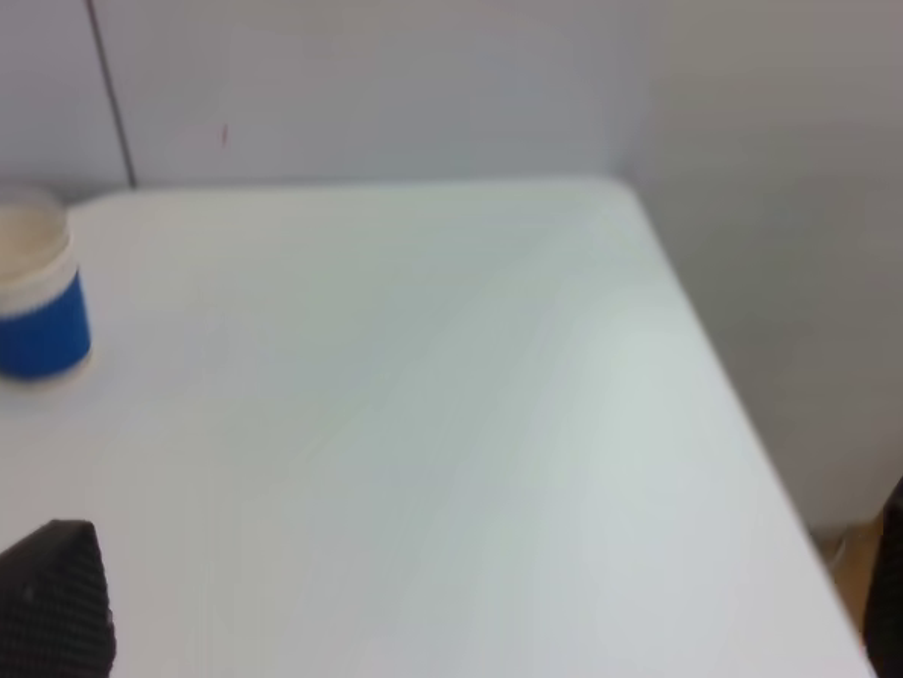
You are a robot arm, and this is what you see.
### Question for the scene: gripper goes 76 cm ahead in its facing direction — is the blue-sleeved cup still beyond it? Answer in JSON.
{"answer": false}

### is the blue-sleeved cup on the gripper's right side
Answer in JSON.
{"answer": false}

